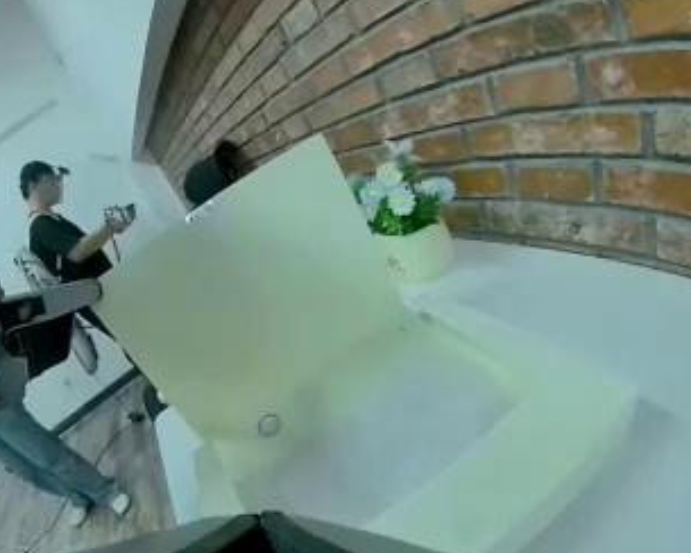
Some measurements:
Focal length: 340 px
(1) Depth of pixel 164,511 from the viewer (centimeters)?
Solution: about 116.2 centimeters
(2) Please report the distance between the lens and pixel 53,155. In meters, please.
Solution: about 1.883 meters
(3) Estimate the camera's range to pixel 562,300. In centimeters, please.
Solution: about 40.7 centimeters
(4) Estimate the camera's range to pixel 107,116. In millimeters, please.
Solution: about 1742 millimeters
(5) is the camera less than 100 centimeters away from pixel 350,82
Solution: yes
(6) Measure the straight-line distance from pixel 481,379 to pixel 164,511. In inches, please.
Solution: about 61.1 inches
